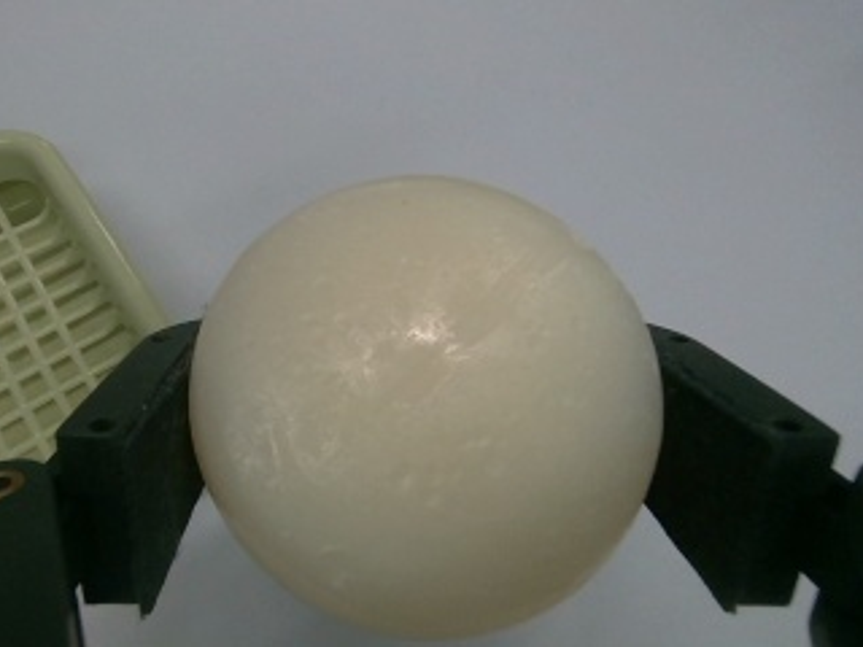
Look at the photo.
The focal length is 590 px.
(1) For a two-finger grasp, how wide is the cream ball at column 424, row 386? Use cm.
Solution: It's about 6.1 cm across.
